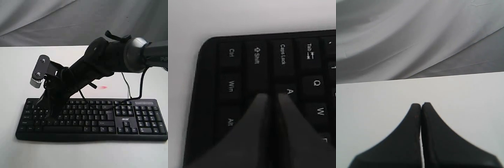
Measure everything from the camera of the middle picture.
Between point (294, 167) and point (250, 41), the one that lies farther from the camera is point (250, 41).
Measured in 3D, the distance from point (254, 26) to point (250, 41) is 2.9 centimetres.
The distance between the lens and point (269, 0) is 24.7 centimetres.
